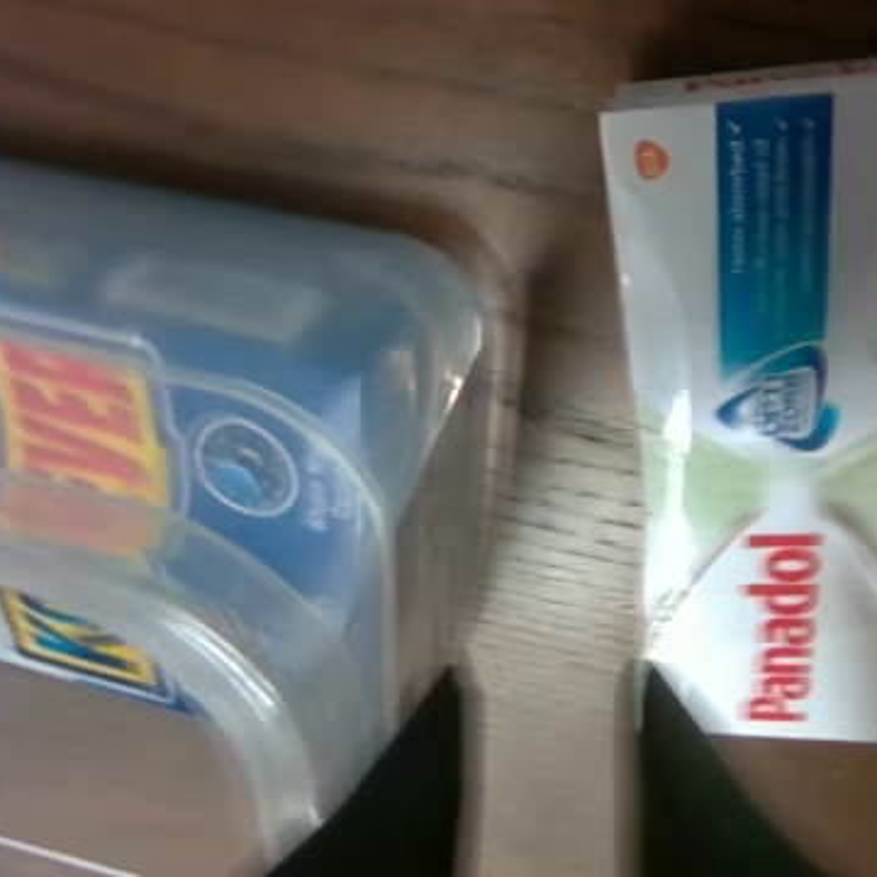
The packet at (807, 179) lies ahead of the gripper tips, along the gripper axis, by 0.035 m.
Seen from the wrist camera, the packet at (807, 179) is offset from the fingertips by 0.034 m right.
